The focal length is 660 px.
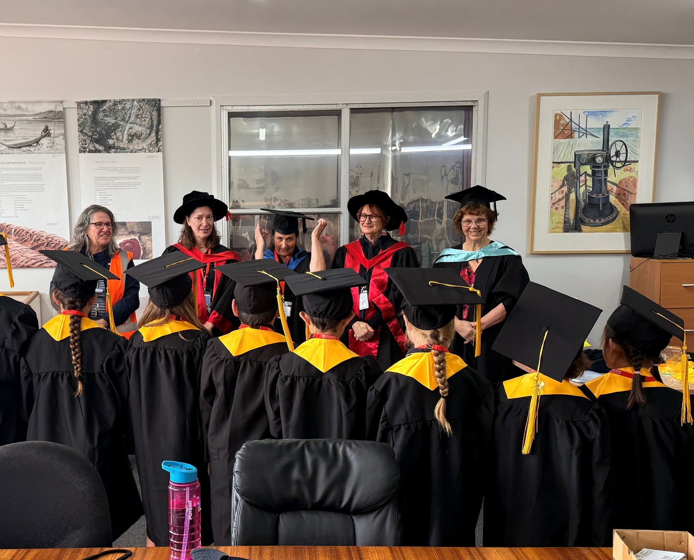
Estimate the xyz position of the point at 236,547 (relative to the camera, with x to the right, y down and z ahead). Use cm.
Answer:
(-25, 61, 147)

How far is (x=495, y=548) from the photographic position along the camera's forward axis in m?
1.52

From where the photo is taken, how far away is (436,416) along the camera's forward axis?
2.02 meters

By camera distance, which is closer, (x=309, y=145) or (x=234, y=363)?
(x=234, y=363)

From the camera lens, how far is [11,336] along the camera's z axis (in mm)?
2334

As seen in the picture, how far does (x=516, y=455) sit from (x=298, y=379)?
27.9 inches

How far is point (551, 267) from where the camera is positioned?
5.29 m

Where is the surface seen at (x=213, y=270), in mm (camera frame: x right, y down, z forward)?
(-785, -53, 3840)

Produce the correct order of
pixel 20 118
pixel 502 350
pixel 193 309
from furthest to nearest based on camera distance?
pixel 20 118
pixel 193 309
pixel 502 350

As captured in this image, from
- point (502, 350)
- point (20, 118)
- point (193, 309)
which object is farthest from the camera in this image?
point (20, 118)

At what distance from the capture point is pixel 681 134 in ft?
17.4

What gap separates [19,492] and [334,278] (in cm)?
118

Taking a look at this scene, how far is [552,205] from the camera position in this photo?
5.21 m

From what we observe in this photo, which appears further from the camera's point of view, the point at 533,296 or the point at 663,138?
the point at 663,138

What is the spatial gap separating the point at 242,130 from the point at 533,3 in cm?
210

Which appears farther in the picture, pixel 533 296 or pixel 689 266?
pixel 689 266

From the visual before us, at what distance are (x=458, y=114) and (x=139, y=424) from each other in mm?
3628

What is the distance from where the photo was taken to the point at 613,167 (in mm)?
5211

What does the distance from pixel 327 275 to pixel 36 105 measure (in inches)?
138

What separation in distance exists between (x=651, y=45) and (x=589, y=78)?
50 centimetres

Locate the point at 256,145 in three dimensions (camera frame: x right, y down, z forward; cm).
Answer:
(-68, -101, 500)

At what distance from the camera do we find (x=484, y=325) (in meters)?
3.75

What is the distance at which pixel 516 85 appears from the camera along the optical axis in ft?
16.8
